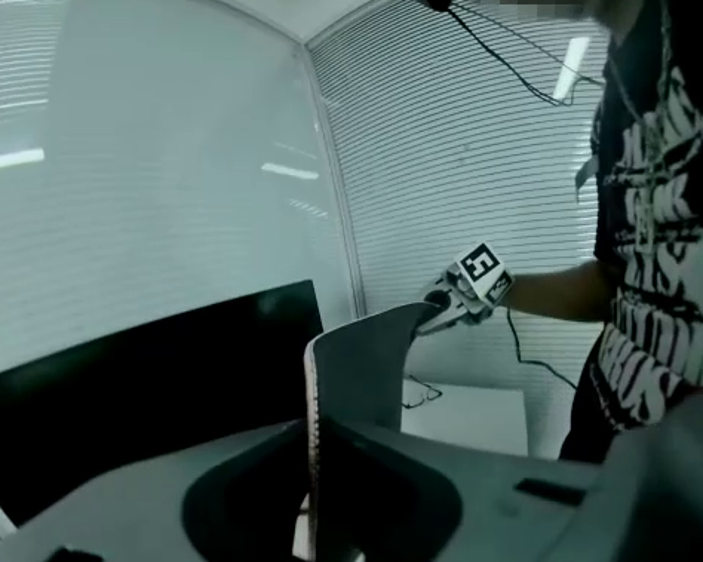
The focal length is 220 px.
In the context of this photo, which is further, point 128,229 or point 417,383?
point 417,383

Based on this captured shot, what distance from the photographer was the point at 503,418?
21.29 inches

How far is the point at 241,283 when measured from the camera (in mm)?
516

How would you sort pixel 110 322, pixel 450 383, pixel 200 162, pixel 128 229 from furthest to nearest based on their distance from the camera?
pixel 450 383 → pixel 200 162 → pixel 128 229 → pixel 110 322

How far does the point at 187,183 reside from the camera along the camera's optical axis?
0.42 m

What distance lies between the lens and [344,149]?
2.918ft

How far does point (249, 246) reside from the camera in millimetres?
551

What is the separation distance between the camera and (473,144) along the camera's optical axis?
0.67 meters

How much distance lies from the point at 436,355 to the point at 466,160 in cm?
68.2

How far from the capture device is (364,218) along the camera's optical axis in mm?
902

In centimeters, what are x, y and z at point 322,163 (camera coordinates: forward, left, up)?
(87.4, 10.4, 48.0)

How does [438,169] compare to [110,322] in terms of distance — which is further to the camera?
[438,169]

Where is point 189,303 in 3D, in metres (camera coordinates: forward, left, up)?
(0.396, 0.342, -0.040)

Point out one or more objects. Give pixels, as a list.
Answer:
- glass wall [128, 156]

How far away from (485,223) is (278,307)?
0.69 metres

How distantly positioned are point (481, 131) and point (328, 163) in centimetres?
57.4

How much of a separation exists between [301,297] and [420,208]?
0.57m

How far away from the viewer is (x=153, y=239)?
1.135ft
